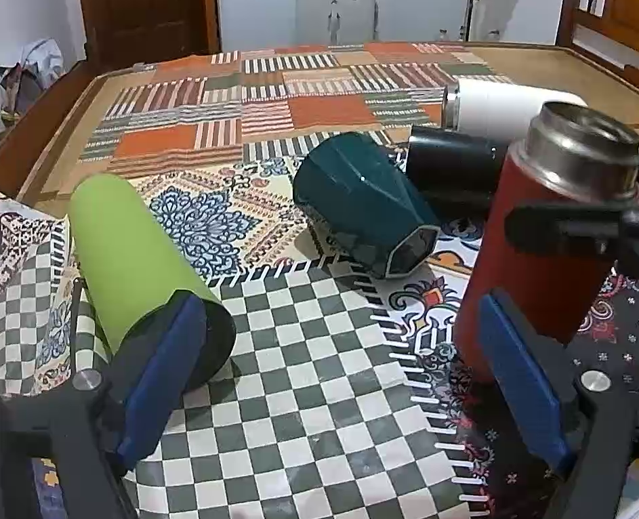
distance camera to the dark teal cup located at 364,209	9.9 inches.
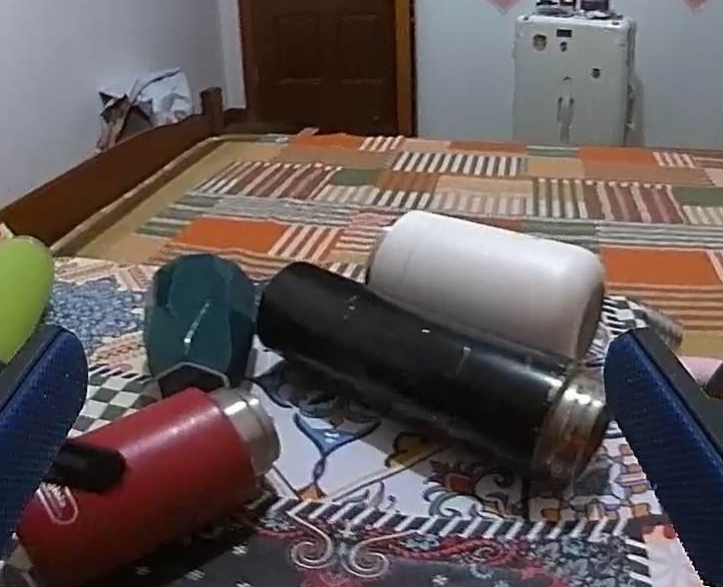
distance camera to the striped mat located at 491,201	44.9 inches.
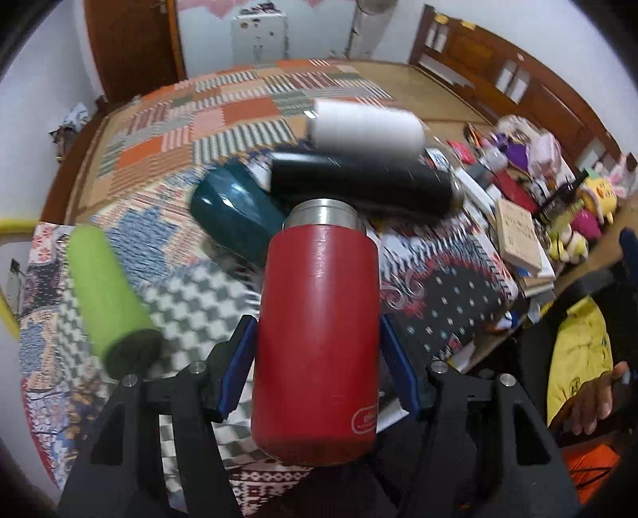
distance camera to the black cup located at 359,183	8.8 inches.
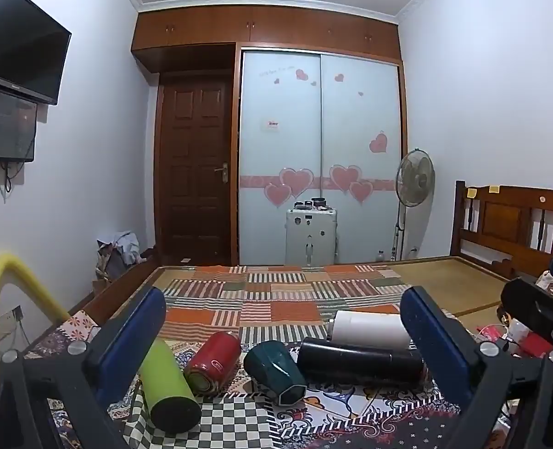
distance camera to the black flask located at 360,362	14.3 inches.
